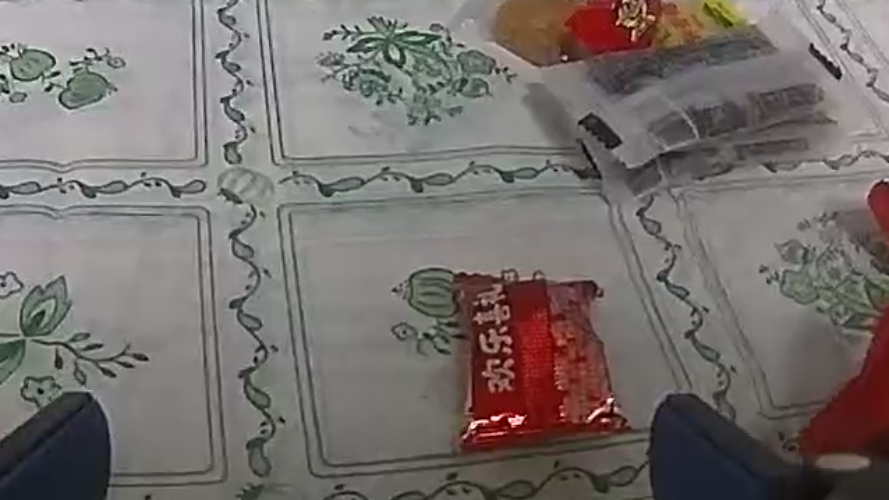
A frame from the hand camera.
Is the flat red packet too wide for a parallel gripper with a 0.068m stroke?
a: Yes
b: No
b
To bring the flat red packet to the white cloth located at <77, 55>, is the motion to the right or to the left in the image?
a: right
b: left
b
On the screen, which way vertically is the flat red packet from the white cloth located at <77, 55>? Up or down?
a: up
b: down
b
